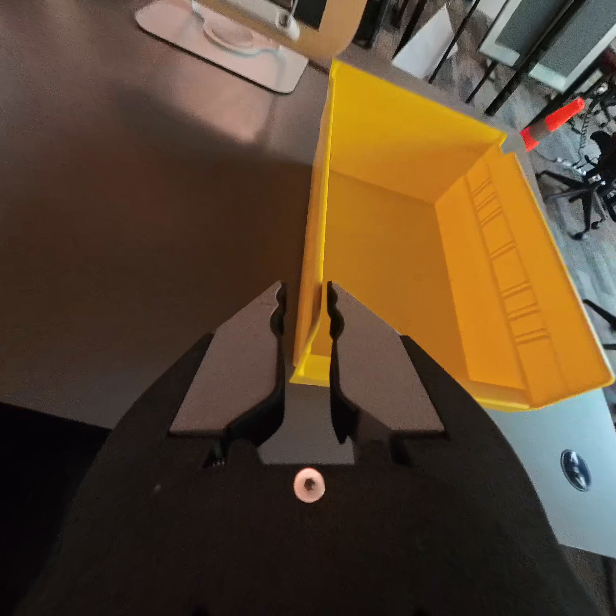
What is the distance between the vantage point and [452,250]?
322 millimetres

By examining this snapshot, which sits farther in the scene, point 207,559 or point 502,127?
point 502,127

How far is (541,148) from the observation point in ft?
8.68

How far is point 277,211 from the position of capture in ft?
0.94

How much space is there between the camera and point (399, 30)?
286.7 cm

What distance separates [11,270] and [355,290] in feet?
0.92

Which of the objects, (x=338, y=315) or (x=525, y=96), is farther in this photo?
(x=525, y=96)

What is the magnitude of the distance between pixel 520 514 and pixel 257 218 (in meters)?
0.28

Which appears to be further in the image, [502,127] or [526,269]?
[502,127]

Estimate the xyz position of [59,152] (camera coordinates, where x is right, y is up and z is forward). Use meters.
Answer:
(-0.231, 0.145, 0.240)

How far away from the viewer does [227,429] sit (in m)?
0.06

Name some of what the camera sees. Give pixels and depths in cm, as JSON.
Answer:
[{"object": "silver laptop lid", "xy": [550, 450], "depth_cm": 25.7}, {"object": "orange cone", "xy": [553, 119], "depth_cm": 112.5}, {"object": "empty yellow bin", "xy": [383, 140], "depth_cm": 30.2}]

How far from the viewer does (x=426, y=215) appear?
1.173 feet

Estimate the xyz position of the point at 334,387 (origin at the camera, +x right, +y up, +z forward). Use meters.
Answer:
(0.008, -0.023, 0.075)

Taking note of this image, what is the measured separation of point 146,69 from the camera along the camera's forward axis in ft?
1.05

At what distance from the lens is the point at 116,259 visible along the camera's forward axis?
21.6 cm

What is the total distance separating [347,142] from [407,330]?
23.0 cm

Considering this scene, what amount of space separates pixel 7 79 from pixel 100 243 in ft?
0.71
